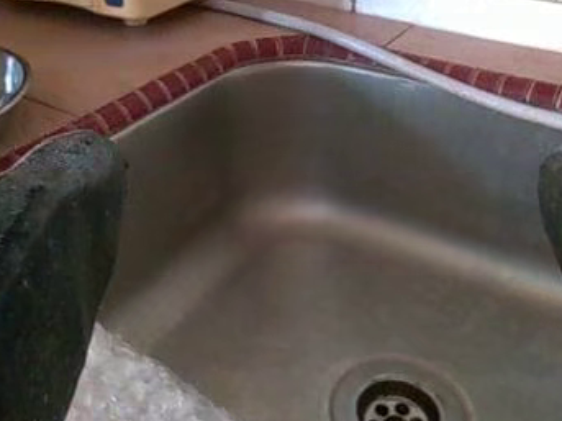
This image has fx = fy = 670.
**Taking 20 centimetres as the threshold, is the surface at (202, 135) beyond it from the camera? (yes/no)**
yes

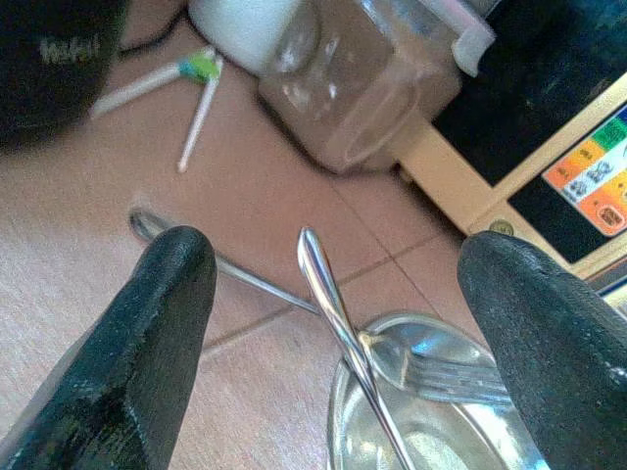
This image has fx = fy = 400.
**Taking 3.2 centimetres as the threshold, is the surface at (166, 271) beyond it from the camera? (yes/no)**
yes

